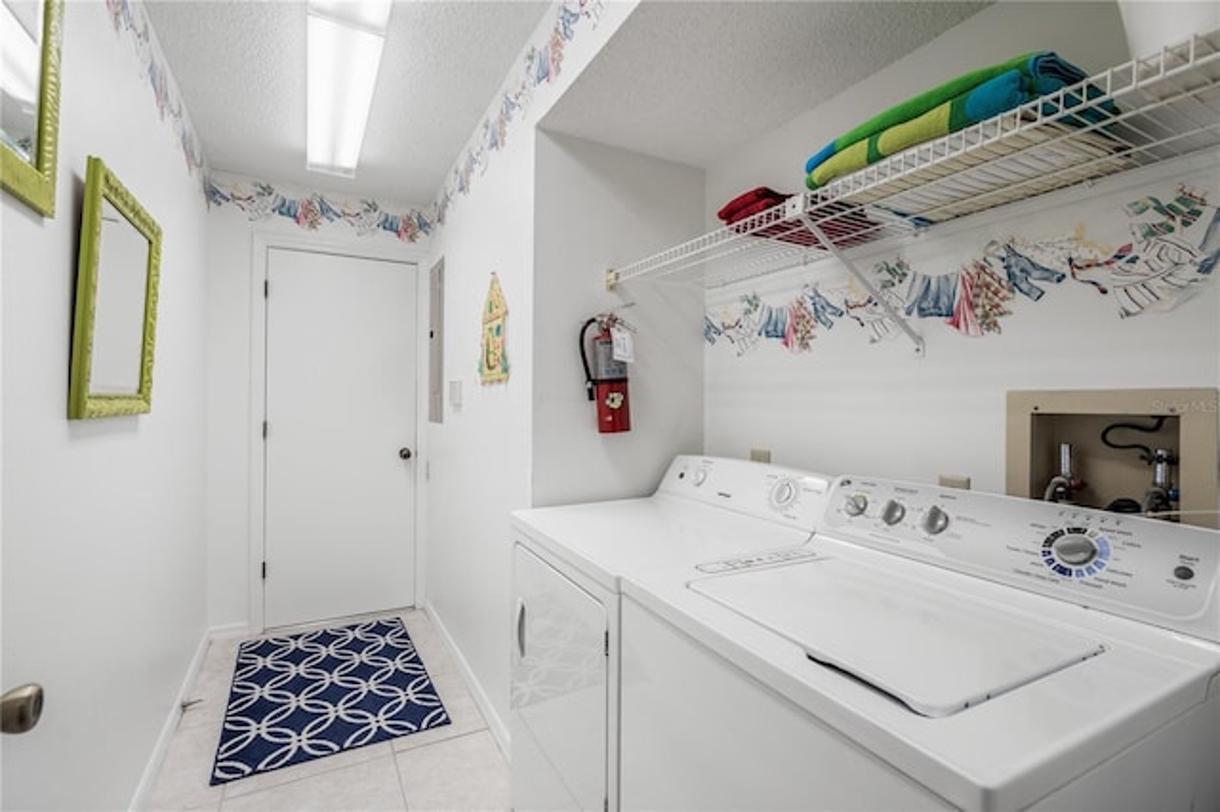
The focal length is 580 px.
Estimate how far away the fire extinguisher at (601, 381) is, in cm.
183.8
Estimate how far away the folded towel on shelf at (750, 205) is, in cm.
141.7
